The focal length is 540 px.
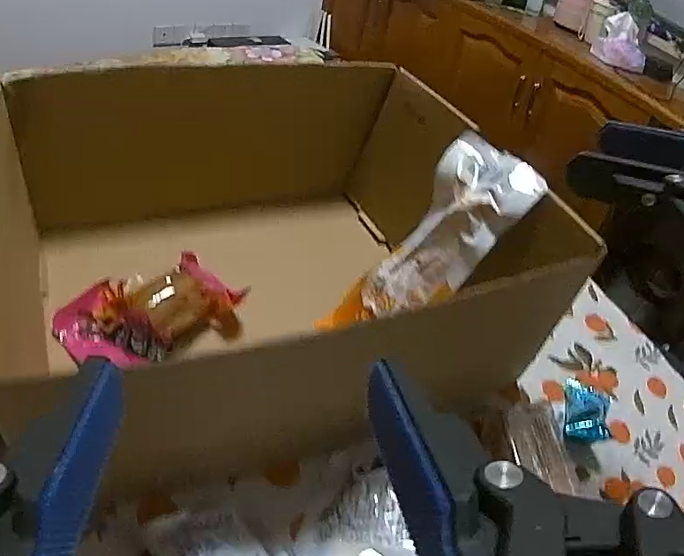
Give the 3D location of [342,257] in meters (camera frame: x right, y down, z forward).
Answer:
(0.001, -0.016, 0.410)

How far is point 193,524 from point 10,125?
0.849 ft

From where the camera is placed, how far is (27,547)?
0.194 ft

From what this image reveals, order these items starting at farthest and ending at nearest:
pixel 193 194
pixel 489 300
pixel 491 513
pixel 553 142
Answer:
pixel 553 142 → pixel 193 194 → pixel 489 300 → pixel 491 513

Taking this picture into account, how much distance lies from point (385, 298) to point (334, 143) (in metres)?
0.160

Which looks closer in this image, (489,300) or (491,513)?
(491,513)

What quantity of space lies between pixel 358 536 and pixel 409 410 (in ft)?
0.551

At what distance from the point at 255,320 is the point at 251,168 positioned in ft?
0.419

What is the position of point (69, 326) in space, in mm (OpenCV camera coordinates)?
(-160, 31, 293)

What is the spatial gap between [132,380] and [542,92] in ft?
4.904

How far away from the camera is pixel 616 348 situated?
40.2cm

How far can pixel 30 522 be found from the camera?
63mm

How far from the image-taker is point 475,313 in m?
0.236

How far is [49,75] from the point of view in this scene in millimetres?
284

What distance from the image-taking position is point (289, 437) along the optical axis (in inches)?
9.68

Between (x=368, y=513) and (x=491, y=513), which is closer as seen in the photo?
(x=491, y=513)

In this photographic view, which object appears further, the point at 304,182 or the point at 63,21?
the point at 63,21

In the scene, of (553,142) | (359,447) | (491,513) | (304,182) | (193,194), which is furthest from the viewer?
(553,142)

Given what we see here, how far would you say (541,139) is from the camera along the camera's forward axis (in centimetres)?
145.1

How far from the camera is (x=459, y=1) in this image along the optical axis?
5.079ft

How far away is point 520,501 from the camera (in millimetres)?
74

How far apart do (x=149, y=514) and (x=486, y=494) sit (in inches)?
8.21

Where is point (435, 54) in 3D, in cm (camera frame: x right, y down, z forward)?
(33.6, -74.0, 170.7)
